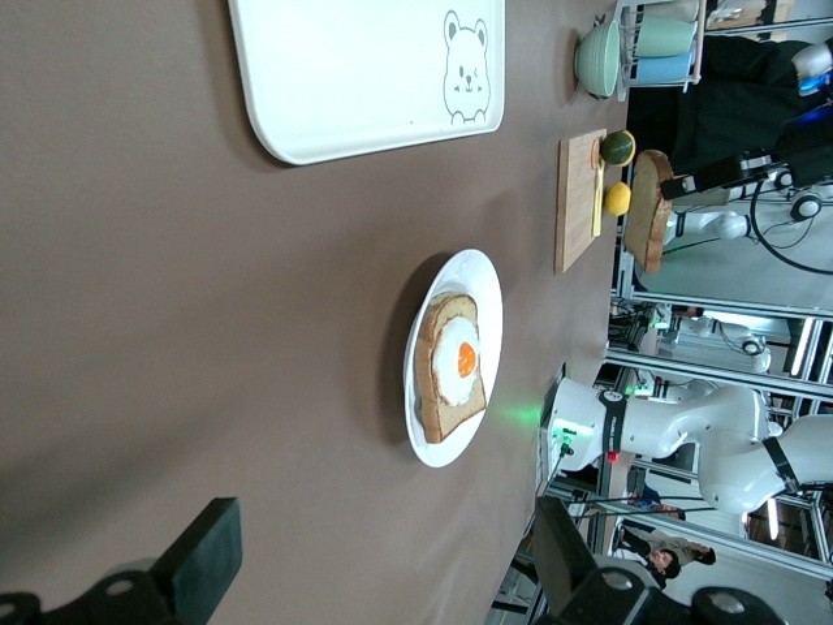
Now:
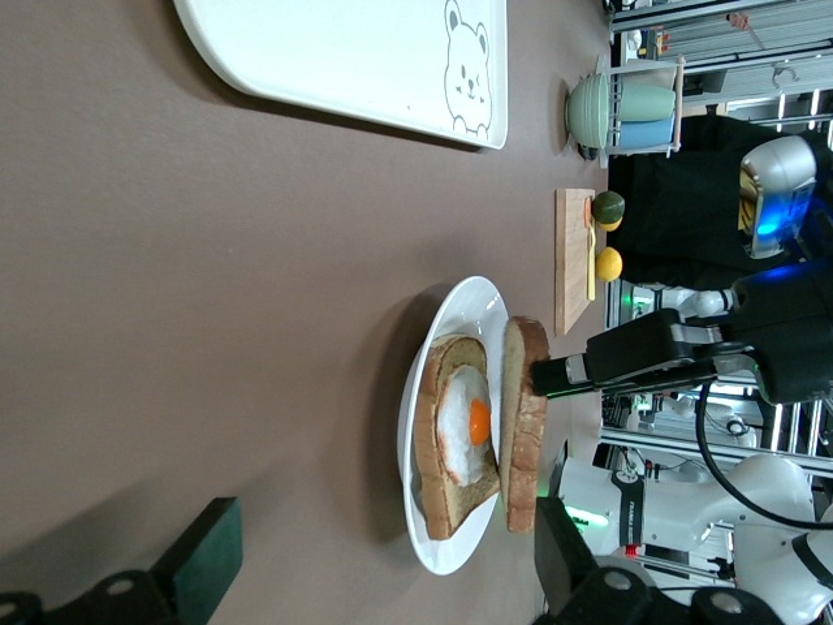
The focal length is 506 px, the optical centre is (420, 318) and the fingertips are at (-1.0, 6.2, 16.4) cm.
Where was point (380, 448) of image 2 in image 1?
[391, 378]
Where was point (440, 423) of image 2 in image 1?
[435, 362]
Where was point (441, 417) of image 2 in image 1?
[436, 357]
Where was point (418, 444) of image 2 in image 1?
[419, 377]
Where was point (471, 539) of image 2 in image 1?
[461, 443]
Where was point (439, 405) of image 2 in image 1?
[434, 349]
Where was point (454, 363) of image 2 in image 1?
[448, 316]
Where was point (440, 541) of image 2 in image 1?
[434, 444]
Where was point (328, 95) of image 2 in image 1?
[344, 142]
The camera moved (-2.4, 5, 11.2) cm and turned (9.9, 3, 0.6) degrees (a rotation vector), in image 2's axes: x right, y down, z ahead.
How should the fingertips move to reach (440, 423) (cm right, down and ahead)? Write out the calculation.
In image 1: (435, 362)
Lens distortion: small
With the camera's turn undone = (435, 362) rotated by (-9.9, -3, -0.6) degrees = (409, 452)
Parallax in x = 409 - 440 = -31 px
Pixels from centre = 409 - 420 = -11 px
Depth = (focal length * move right - pixels from centre * move ahead) / parallax = (506 * (-2.4) - (-11) * 11.2) / (-31) = (-1214.4 - (-123.2)) / (-31) = -1091.2 / (-31) = 35.2 cm
Right of the camera = (x - centre x) * depth / focal length = (440 - 420) * 35.2 / 506 = 1.4 cm
Down from the camera = (y - centre y) * depth / focal length = (423 - 318) * 35.2 / 506 = 7.3 cm
From the fingertips = (right, down, depth) - fingertips = (1.4, 7.3, 35.2) - (-1.0, 6.2, 16.4) = (2.4, 1.1, 18.8) cm
Is that point where the fingertips would close? no
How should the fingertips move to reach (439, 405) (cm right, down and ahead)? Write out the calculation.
In image 1: (434, 349)
Lens distortion: small
With the camera's turn undone = (434, 349) rotated by (-9.9, -3, -0.6) degrees = (408, 439)
Parallax in y = 439 - 405 = 34 px
Pixels from centre = 439 - 318 = 121 px
Depth = (focal length * move down - pixels from centre * move ahead) / parallax = (506 * 5 - 121 * 11.2) / 34 = (2530 - 1355.2) / 34 = 1174.8 / 34 = 34.6 cm
Right of the camera = (x - centre x) * depth / focal length = (439 - 420) * 34.6 / 506 = 1.3 cm
Down from the camera = (y - centre y) * depth / focal length = (405 - 318) * 34.6 / 506 = 5.9 cm
From the fingertips = (right, down, depth) - fingertips = (1.3, 5.9, 34.6) - (-1.0, 6.2, 16.4) = (2.3, -0.3, 18.2) cm
Is that point where the fingertips would close? no
